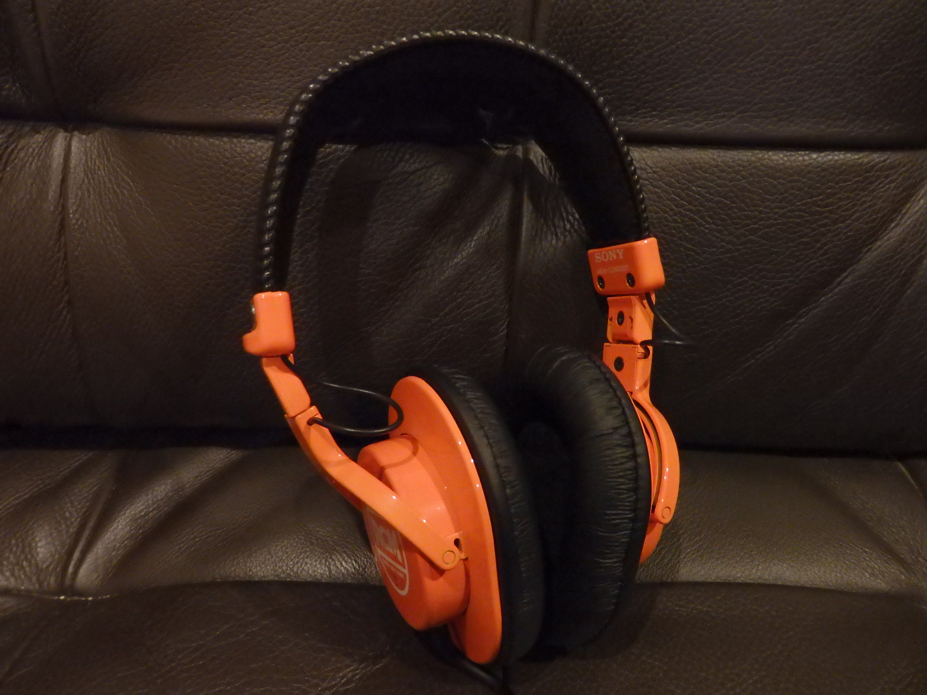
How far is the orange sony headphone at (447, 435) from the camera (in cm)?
23.2
